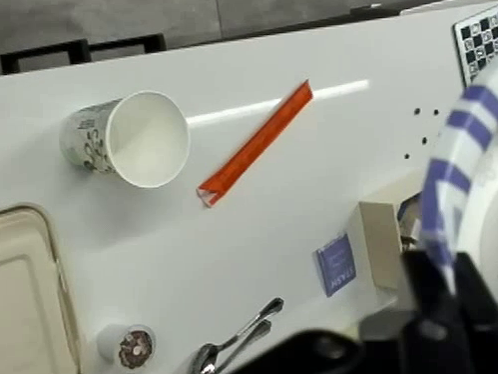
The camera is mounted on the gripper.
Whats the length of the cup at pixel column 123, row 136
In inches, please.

5.1 inches.

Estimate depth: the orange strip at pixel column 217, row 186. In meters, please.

0.861 meters.

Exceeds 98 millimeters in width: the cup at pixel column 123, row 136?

No.

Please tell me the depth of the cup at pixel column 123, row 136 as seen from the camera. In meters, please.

0.658 meters.

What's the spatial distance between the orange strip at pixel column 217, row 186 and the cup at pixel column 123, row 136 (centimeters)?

21.6 centimeters.

